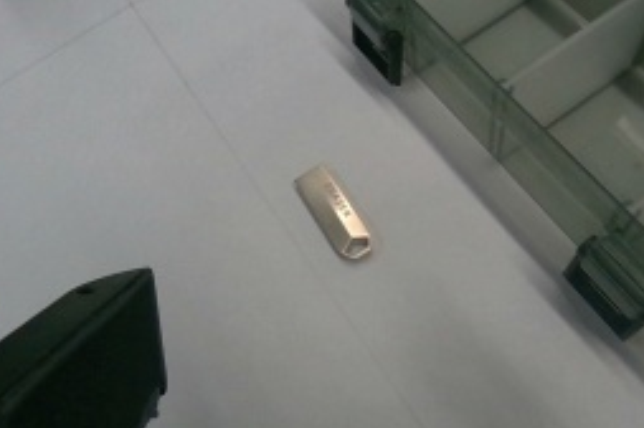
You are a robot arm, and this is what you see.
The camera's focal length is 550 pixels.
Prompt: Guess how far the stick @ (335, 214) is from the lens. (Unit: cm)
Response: That's 18.7 cm.

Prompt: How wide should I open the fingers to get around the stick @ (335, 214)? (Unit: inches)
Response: 0.5 in, roughly.

